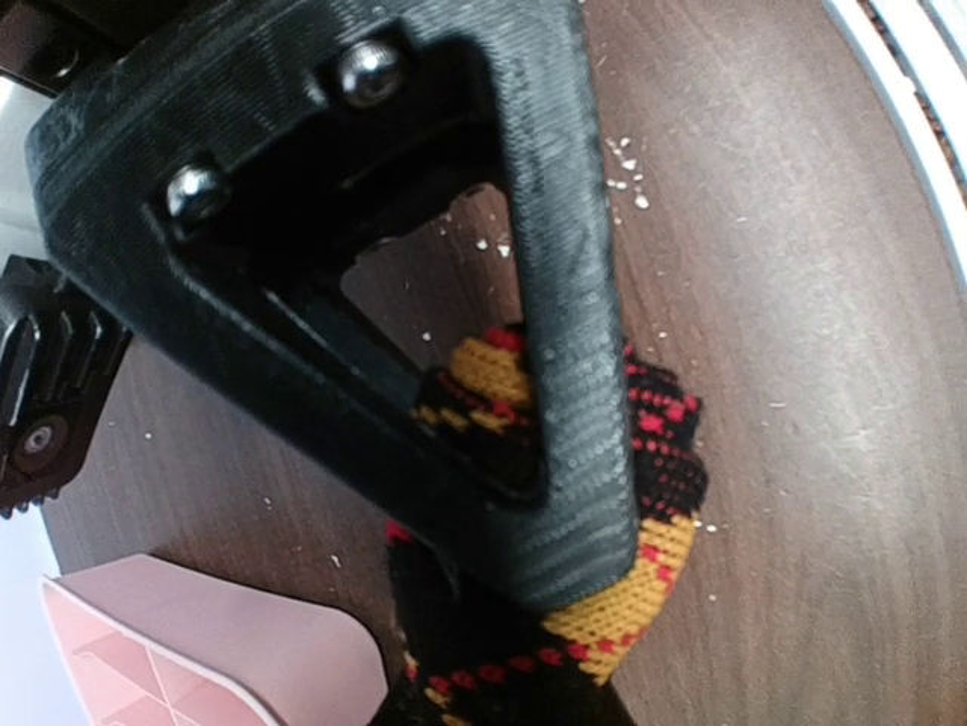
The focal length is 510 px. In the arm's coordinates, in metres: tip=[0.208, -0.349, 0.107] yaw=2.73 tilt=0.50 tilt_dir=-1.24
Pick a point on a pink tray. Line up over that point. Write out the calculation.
Pink tray: pixel (166, 643)
Where the gripper would land: (592, 508)
Offset right in the picture: about -0.156 m
Offset up in the picture: about -0.064 m
Picture right, in the arm's axes = (cos(yaw), sin(yaw)) = (cos(2.73), sin(2.73)) = (-0.916, 0.400)
Picture up, in the arm's axes = (-sin(yaw), cos(yaw)) = (-0.400, -0.916)
Move = offset right * picture right + offset up * picture up = -0.156 * (-0.916, 0.400) + (-0.064) * (-0.400, -0.916) = (0.168, -0.004) m
Goal = tip + move = (0.208, -0.349) + (0.168, -0.004) = (0.376, -0.353) m
Distance to move = sqrt(0.168^2 + (-0.004)^2) = 0.168 m
Lined up before moving (within 0.02 m)? 0.168 >= 0.02, so no
